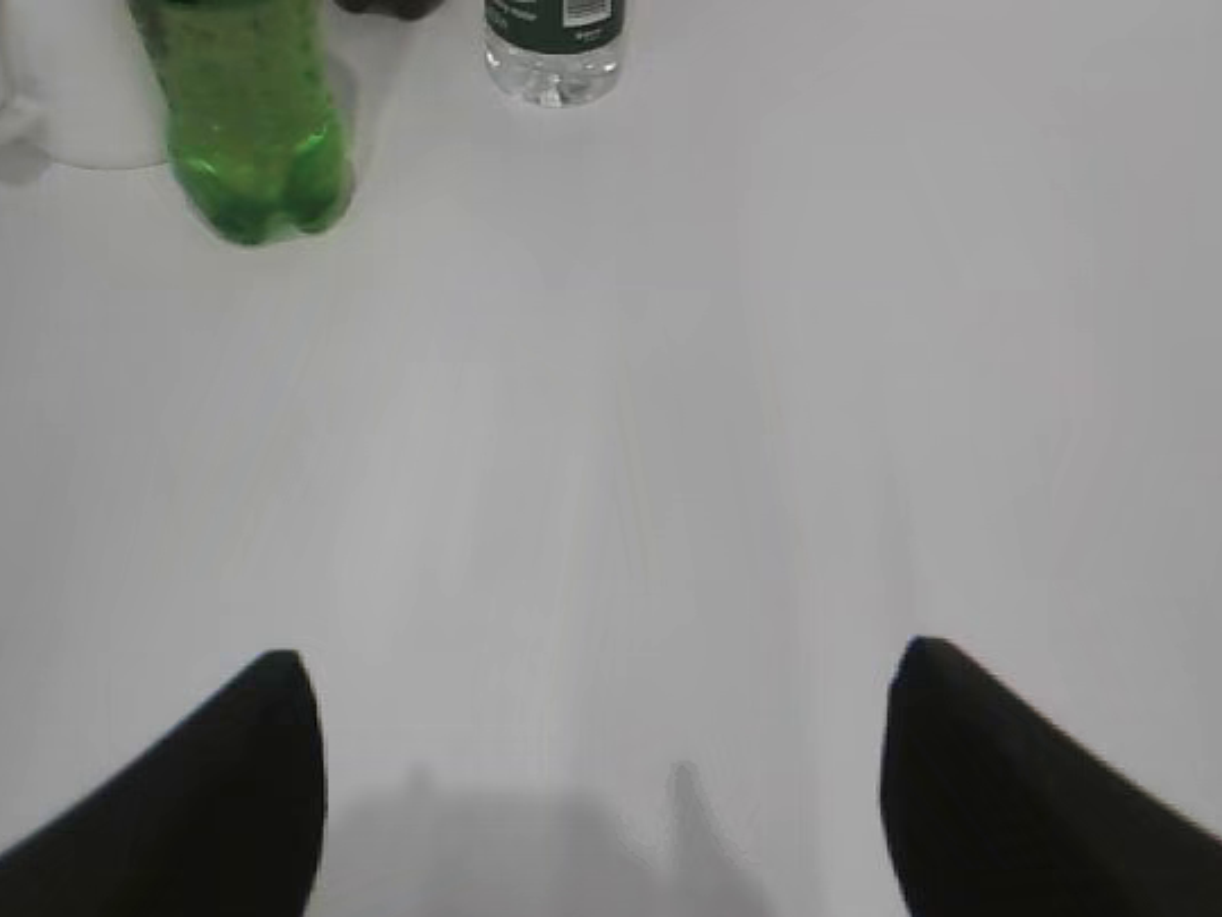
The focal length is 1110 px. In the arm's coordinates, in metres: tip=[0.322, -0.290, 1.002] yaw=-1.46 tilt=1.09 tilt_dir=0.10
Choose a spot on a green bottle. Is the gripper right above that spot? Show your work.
Green bottle: at (259, 141)
Going straight down, the gripper lands: below the image
Error right in the image ≈ -0.107 m
Error up in the image ≈ 0.264 m
Image right, in the arm's axes = (cos(yaw), sin(yaw)) = (cos(-1.46), sin(-1.46)) = (0.111, -0.994)
Image up, in the arm's axes = (-sin(yaw), cos(yaw)) = (0.994, 0.111)
Move = error right × image right + error up × image up = -0.107 × (0.111, -0.994) + 0.264 × (0.994, 0.111) = (0.251, 0.136) m
Goal = tip + move = (0.322, -0.290) + (0.251, 0.136) = (0.573, -0.154) m
Distance to move = √(0.251² + 0.136²) = 0.285 m
Lined up (within 0.02 m)? 0.285 ≥ 0.02, so no
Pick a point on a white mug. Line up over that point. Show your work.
White mug: at (82, 100)
Going straight down, the gripper lands: below the image
Error right in the image ≈ -0.174 m
Error up in the image ≈ 0.296 m
Image right, in the arm's axes = (cos(yaw), sin(yaw)) = (cos(-1.46), sin(-1.46)) = (0.111, -0.994)
Image up, in the arm's axes = (-sin(yaw), cos(yaw)) = (0.994, 0.111)
Move = error right × image right + error up × image up = -0.174 × (0.111, -0.994) + 0.296 × (0.994, 0.111) = (0.275, 0.206) m
Goal = tip + move = (0.322, -0.290) + (0.275, 0.206) = (0.597, -0.084) m
Distance to move = √(0.275² + 0.206²) = 0.344 m
Already lined up (within 0.02 m)? 0.344 ≥ 0.02, so no
